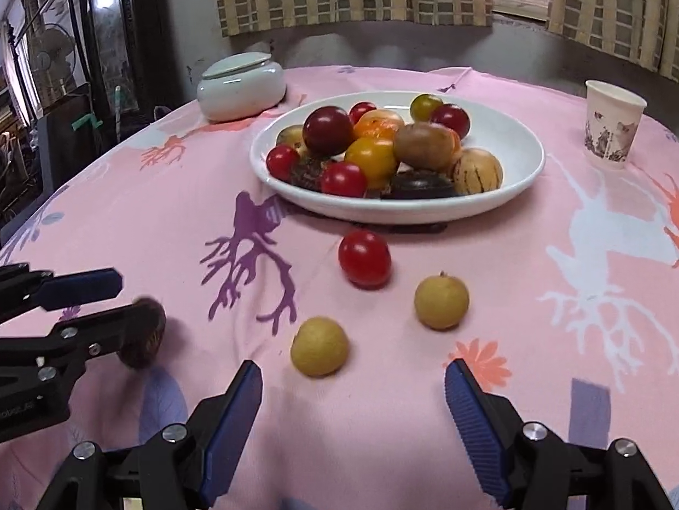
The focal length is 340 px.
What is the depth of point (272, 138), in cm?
29.3
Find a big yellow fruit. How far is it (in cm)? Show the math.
Position in the image: (321, 348)
Edges: (306, 375), (334, 321)
Span in pixels = sqrt((334 - 306)^2 + (375 - 321)^2) = 61 px
Actual span: about 2.8 cm
Distance = focal length * actual span / span in pixels = 340 * 2.8 / 61 = 15.6 cm
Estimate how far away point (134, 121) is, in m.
1.174
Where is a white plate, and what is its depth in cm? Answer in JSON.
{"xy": [495, 130], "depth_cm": 29.5}
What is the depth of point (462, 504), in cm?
10.7
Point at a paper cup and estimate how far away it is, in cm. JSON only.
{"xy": [616, 110], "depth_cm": 22.2}
